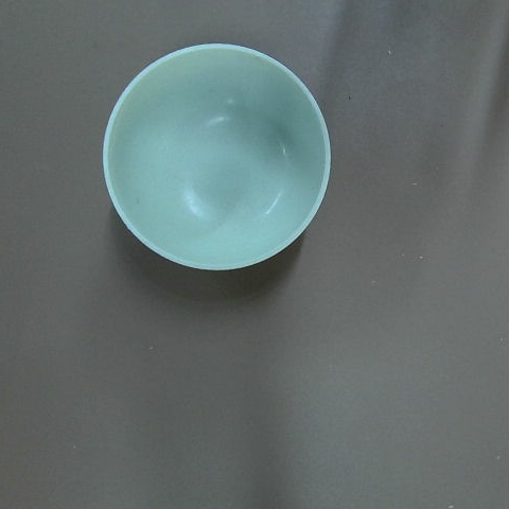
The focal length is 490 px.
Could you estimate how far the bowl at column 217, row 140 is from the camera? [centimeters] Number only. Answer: 34.3
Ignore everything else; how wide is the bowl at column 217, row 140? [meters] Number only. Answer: 0.134
